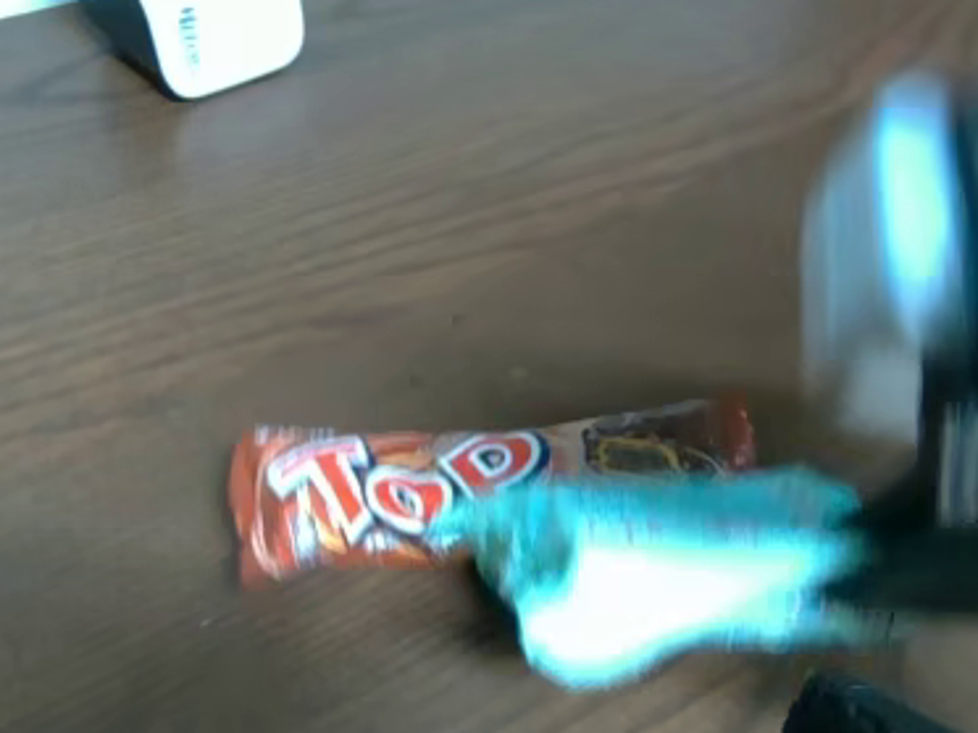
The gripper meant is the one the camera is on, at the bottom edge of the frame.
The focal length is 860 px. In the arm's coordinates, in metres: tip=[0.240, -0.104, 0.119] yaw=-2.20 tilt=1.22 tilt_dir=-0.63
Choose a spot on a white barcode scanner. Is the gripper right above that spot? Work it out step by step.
White barcode scanner: pixel (190, 1)
Going straight down, the gripper lands: below the image
Error right in the image: about -0.090 m
Error up in the image: about 0.386 m
Image right, in the arm's axes = (cos(yaw), sin(yaw)) = (cos(-2.20), sin(-2.20)) = (-0.589, -0.808)
Image up, in the arm's axes = (-sin(yaw), cos(yaw)) = (0.808, -0.589)
Move = error right * image right + error up * image up = -0.090 * (-0.589, -0.808) + 0.386 * (0.808, -0.589) = (0.365, -0.155) m
Target = tip + move = (0.240, -0.104) + (0.365, -0.155) = (0.605, -0.259) m
Distance to move = sqrt(0.365^2 + (-0.155)^2) = 0.397 m
Lined up (within 0.02 m)? 0.397 >= 0.02, so no
